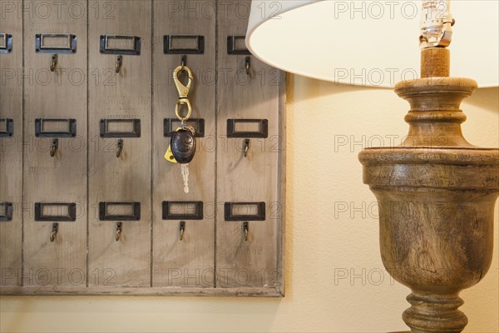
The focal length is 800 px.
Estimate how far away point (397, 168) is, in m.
0.933
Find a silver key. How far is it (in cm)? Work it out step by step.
Pixel: (185, 176)
Endpoints: (185, 164), (186, 192)
Size in pixels = sqrt((186 - 185)**2 + (192 - 164)**2) = 28 px
True size ~ 4.3 cm
Depth = focal length * true size / size in pixels = 800 * 4.3 / 28 = 122.9 cm
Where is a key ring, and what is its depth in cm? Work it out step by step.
Pixel: (183, 92)
Endpoints: (183, 65), (183, 122)
Size in pixels = 122 - 65 = 57 px
True size ~ 8.6 cm
Depth = focal length * true size / size in pixels = 800 * 8.6 / 57 = 120.7 cm
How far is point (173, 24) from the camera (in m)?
1.221
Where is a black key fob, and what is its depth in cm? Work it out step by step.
Pixel: (183, 146)
Endpoints: (181, 130), (185, 163)
Size in pixels = sqrt((185 - 181)**2 + (163 - 130)**2) = 33 px
True size ~ 4.8 cm
Depth = focal length * true size / size in pixels = 800 * 4.8 / 33 = 116.4 cm
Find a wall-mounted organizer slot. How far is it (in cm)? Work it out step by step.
Pixel: (244, 211)
Endpoints: (224, 211), (264, 211)
Size in pixels = 264 - 224 = 40 px
True size ~ 6.1 cm
Depth = focal length * true size / size in pixels = 800 * 6.1 / 40 = 122.0 cm
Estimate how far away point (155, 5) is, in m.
1.221
